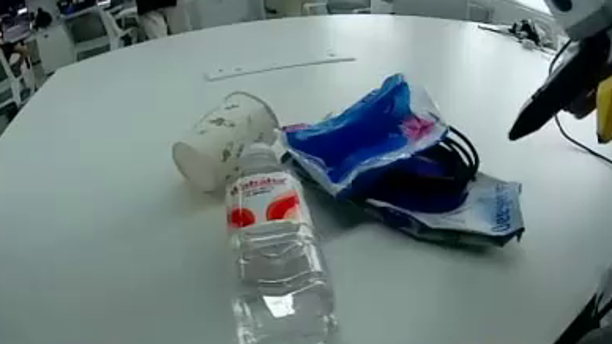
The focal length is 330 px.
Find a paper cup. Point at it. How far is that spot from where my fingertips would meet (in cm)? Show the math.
Where the fingertips would meet: pixel (287, 339), depth ~ 12.4 cm
Paper cup: pixel (207, 155), depth ~ 26.1 cm
Ahead = object depth - fingertip depth = 26.1 - 12.4 = 13.7 cm
Right of the fingertips ~ -6.7 cm
Down from the fingertips ~ -9.5 cm
Total distance = sqrt(ahead**2 + right**2 + down**2) = sqrt(13.7**2 + (-6.7)**2 + (-9.5)**2) = 18.0 cm
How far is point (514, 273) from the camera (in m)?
0.209
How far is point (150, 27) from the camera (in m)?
2.187
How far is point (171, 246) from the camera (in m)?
0.243
